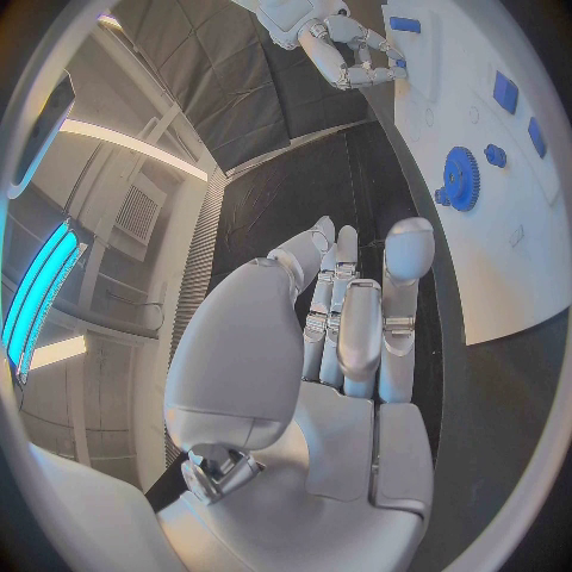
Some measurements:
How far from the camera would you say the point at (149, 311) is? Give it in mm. Somewhere near 1321 millimeters.
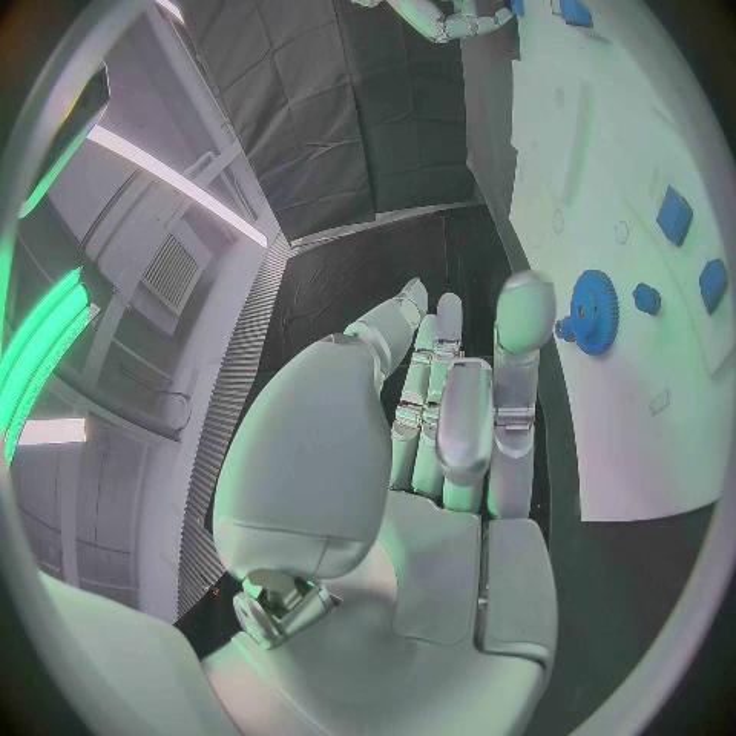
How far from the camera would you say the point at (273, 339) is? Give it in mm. Somewhere near 1076 millimeters.
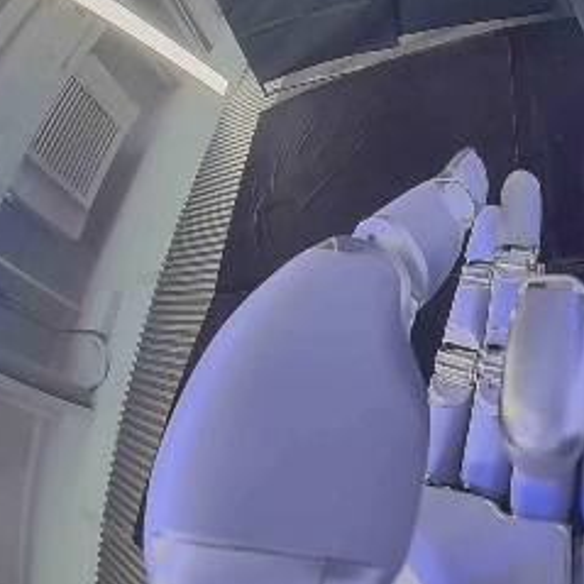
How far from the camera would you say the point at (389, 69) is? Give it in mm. Somewhere near 1085 millimeters.
